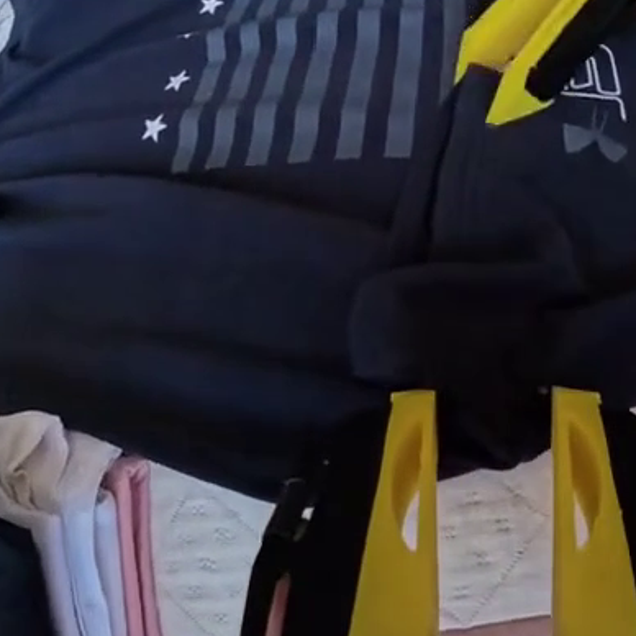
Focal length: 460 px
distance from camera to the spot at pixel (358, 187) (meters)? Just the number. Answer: 0.235
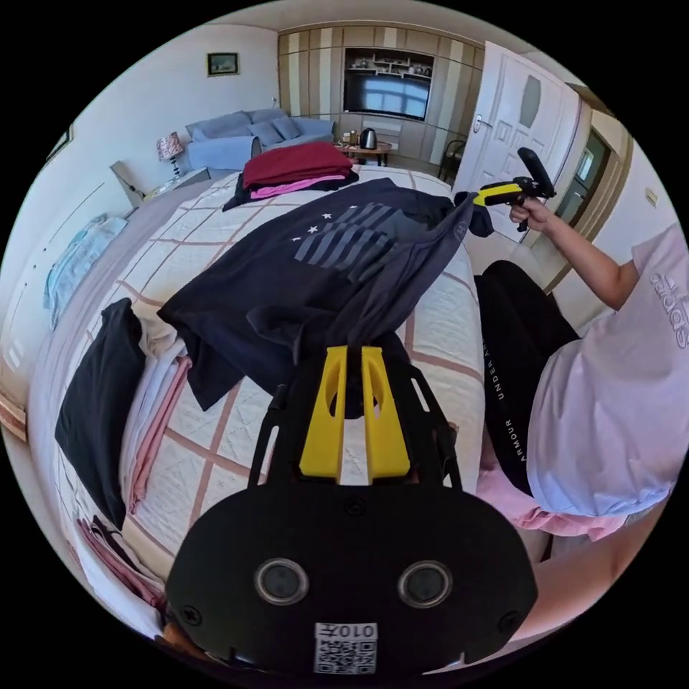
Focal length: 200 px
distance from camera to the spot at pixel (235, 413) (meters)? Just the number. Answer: 0.201
